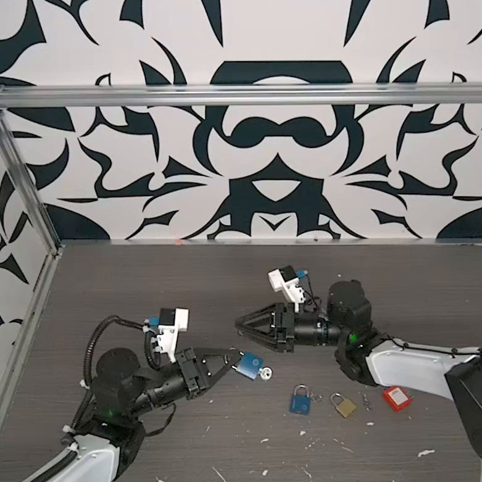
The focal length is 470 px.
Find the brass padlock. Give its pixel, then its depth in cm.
(346, 407), 94.7 cm
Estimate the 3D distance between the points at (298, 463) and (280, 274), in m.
0.357
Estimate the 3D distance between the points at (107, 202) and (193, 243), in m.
0.243
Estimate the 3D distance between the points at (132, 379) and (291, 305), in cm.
28.8
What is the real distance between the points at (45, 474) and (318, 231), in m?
0.924
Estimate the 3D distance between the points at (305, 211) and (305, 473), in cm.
65.0
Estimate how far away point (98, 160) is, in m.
1.090
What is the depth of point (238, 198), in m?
1.185
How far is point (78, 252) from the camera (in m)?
1.242
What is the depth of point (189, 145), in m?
1.073
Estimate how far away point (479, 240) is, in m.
1.290
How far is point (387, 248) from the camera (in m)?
1.259
